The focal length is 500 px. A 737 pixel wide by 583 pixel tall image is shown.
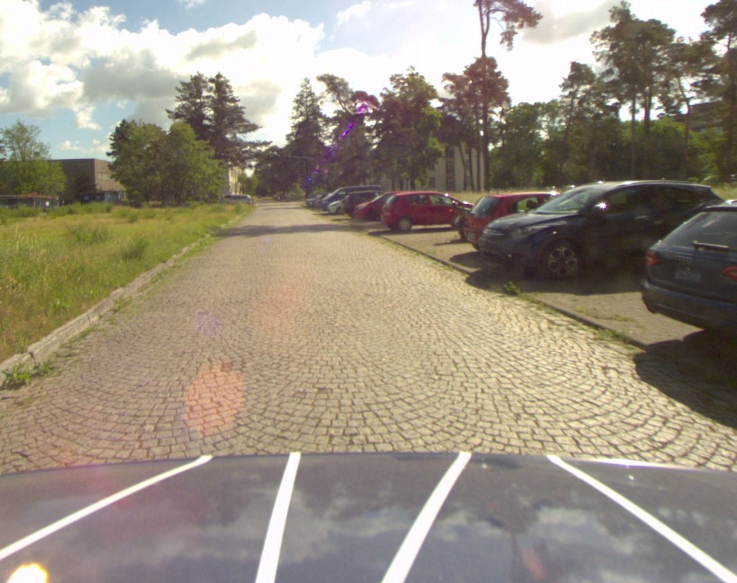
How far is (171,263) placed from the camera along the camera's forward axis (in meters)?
11.7

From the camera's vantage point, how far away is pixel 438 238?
16.9 metres

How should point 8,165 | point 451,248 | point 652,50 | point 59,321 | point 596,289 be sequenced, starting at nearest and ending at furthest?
point 59,321, point 596,289, point 451,248, point 652,50, point 8,165

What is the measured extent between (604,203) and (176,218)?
26.2m

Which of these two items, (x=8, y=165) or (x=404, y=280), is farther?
(x=8, y=165)

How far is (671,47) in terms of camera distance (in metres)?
55.0

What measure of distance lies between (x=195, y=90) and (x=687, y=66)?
205 feet

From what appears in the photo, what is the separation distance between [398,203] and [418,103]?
184ft

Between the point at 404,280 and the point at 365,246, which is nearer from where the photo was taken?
the point at 404,280

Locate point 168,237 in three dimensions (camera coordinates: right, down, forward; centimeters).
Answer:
(-679, -177, 1613)

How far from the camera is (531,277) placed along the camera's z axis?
32.2 feet

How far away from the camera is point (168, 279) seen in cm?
1031

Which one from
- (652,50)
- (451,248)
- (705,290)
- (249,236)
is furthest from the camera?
(652,50)

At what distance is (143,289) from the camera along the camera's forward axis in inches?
357

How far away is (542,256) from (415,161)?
2550 inches

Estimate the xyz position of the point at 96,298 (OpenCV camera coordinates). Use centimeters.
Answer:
(-427, 14, 750)

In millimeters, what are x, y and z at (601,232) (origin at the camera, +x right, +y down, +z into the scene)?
(3761, -1041, 8885)

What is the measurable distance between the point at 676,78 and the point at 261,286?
64460 millimetres

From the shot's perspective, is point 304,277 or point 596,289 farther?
point 304,277

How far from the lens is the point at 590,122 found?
8233 cm

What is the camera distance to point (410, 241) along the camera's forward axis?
52.9ft

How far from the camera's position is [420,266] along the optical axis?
11.5 meters

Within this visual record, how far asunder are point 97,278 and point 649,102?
6039 cm
